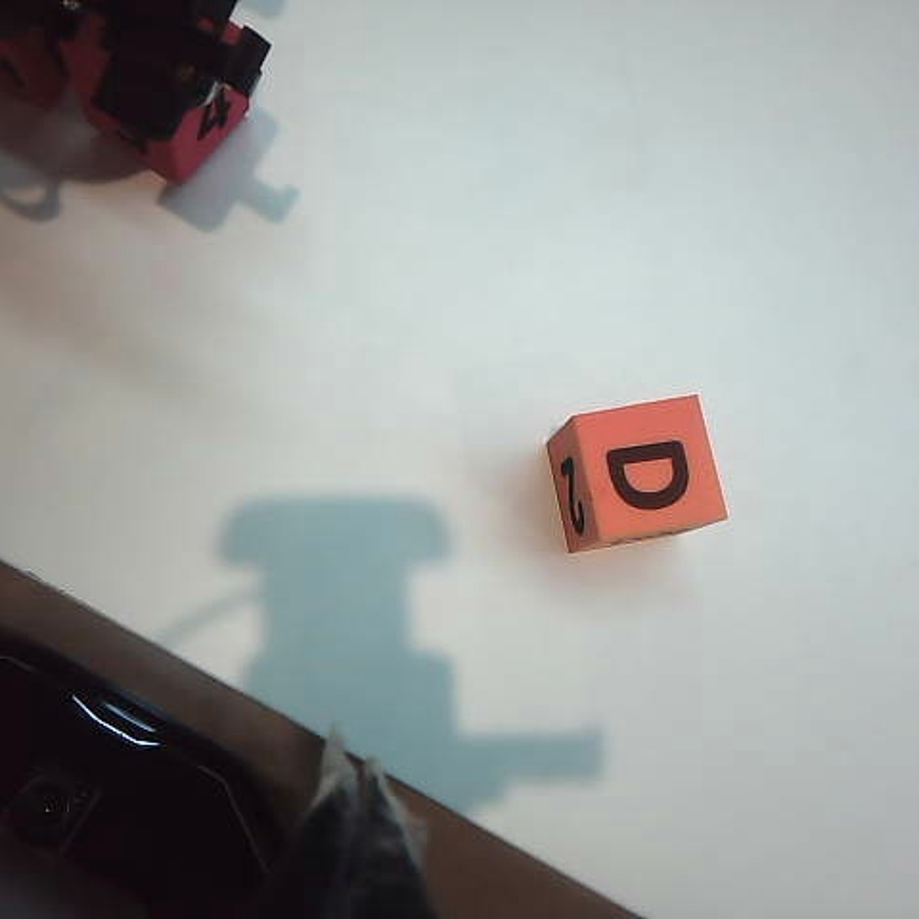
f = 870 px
The along-axis distance from the fingertips to the orange block works out to 22.2 centimetres.
The lateral correction needed for the orange block is to the right.
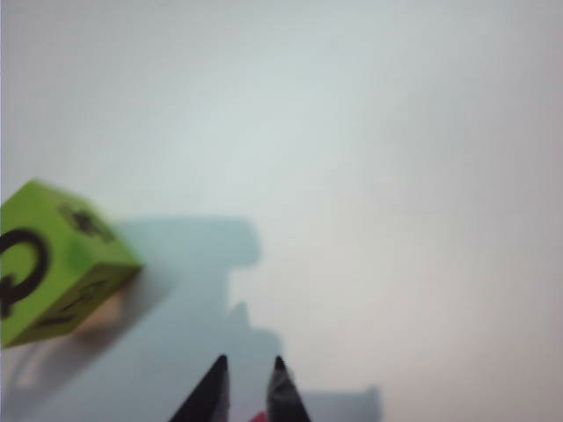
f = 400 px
The along-axis distance from the fingertips to the block at (x=65, y=261) works out to 7.4 centimetres.
The lateral correction needed for the block at (x=65, y=261) is to the left.
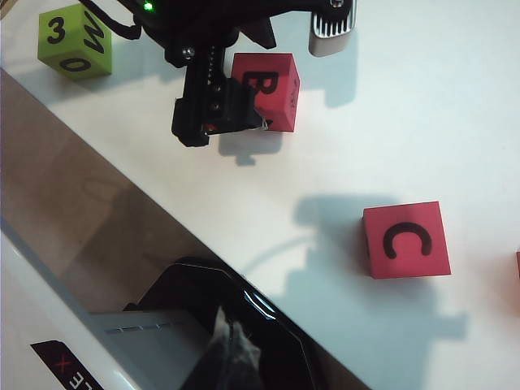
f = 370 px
The along-axis distance from the fingertips to the lime-green cube at (x=75, y=40) works out to 32.0 centimetres.
The lateral correction needed for the lime-green cube at (x=75, y=40) is to the left.
